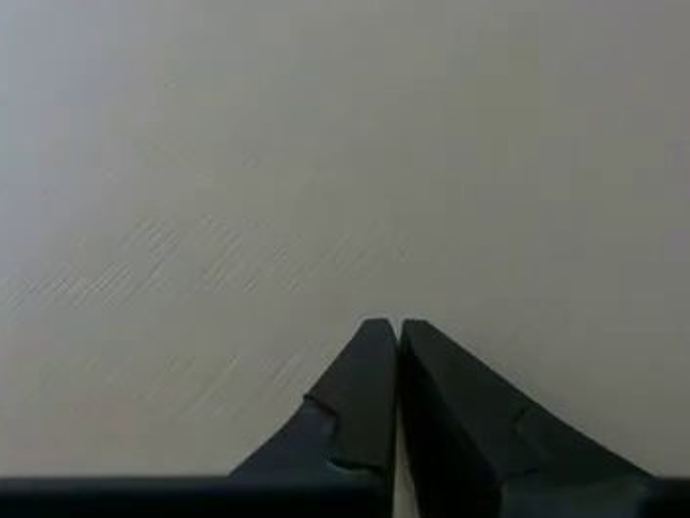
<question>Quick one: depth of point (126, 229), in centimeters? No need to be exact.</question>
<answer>13 centimeters</answer>
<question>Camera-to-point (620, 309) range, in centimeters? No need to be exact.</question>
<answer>11 centimeters</answer>
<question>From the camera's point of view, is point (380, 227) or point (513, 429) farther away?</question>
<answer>Point (380, 227)</answer>
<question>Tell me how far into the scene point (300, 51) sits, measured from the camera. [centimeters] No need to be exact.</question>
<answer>13 centimeters</answer>
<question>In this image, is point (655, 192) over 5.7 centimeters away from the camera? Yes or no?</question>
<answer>Yes</answer>
